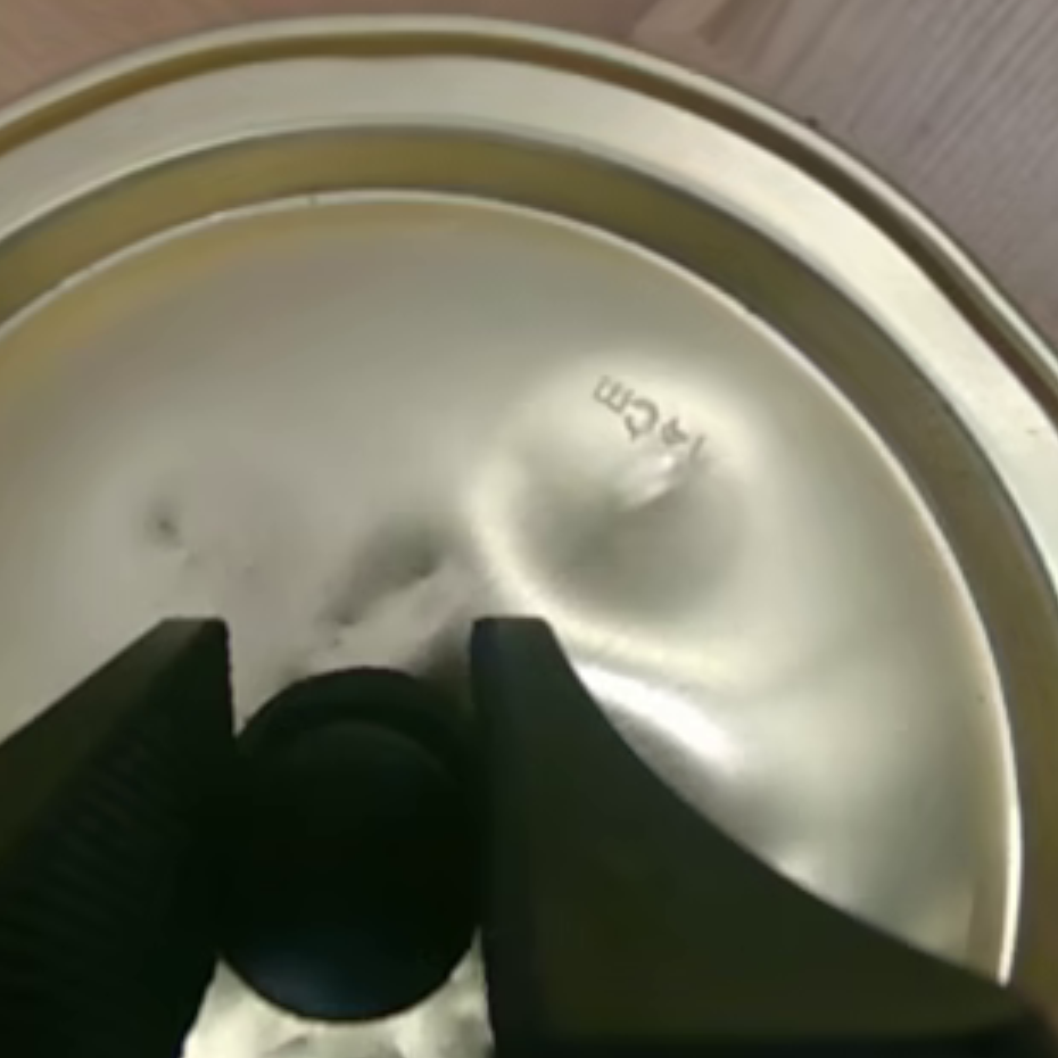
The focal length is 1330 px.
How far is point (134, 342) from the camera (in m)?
0.15
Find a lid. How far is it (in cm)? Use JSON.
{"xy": [407, 455], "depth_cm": 14.6}
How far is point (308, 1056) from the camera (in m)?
0.13
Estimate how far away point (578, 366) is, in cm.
14.6
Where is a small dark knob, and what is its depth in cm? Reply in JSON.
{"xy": [353, 865], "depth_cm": 11.6}
